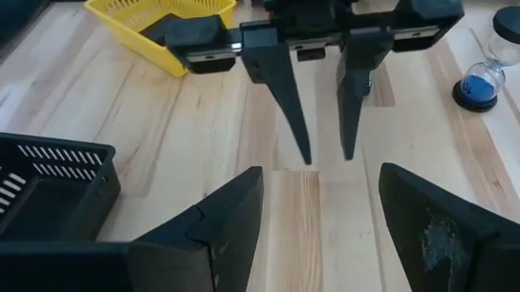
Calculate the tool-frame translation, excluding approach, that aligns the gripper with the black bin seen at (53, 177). Left 23.4 centimetres, down 8.8 centimetres.
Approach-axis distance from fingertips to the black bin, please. 15.0 centimetres.
